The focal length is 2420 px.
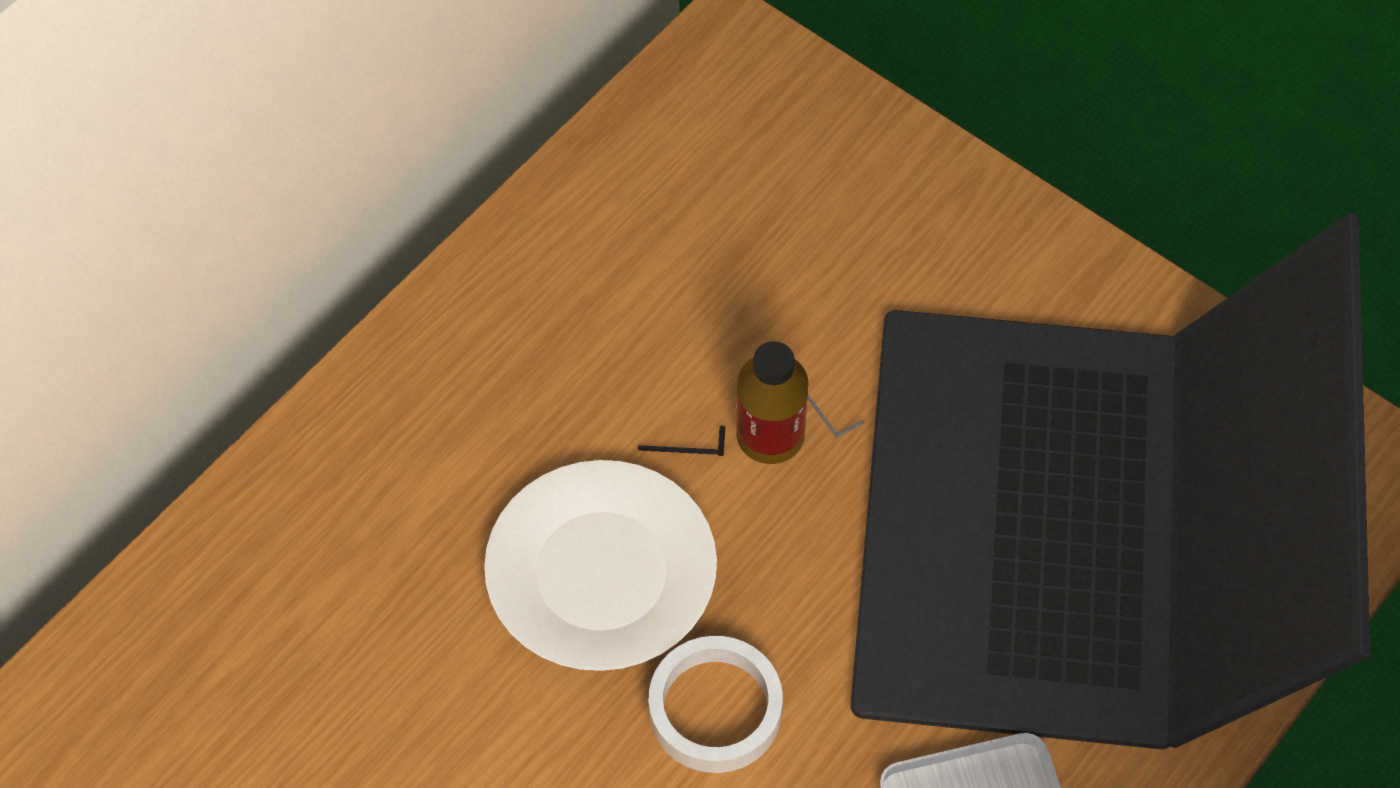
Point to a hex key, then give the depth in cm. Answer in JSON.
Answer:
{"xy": [829, 425], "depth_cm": 187.2}

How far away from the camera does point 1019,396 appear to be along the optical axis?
1.873 metres

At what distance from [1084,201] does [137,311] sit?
1549mm

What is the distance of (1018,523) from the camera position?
1.820m

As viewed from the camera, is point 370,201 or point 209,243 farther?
point 370,201

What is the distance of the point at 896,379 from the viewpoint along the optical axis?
1.882m

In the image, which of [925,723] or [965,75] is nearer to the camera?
[925,723]

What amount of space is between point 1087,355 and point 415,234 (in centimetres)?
57.5

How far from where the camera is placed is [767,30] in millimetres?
2064

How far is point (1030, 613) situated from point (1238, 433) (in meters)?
0.202

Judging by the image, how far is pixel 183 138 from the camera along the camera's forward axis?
1680 millimetres

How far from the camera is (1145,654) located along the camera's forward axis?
1.767 metres

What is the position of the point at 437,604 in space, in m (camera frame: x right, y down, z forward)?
(-0.196, 0.157, 1.802)

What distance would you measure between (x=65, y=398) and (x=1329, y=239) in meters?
0.920

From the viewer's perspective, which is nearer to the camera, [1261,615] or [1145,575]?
[1261,615]

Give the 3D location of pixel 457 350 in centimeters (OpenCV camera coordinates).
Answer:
(-19.1, -3.4, 191.0)

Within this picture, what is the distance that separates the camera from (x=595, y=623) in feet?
5.871

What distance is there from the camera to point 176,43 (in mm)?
1608
